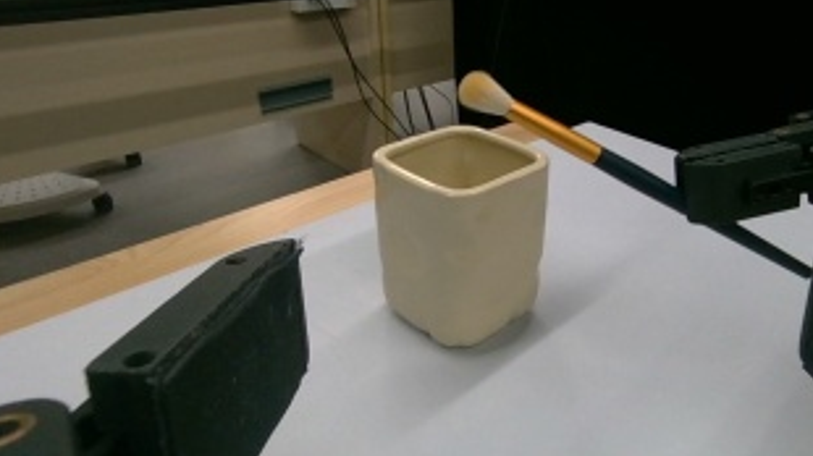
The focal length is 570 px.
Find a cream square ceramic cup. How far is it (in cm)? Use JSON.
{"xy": [434, 258], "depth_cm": 30.5}
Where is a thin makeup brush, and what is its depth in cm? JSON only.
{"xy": [483, 95], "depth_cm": 18.0}
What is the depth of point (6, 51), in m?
1.07
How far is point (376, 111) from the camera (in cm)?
173.3
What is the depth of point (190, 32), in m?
1.28
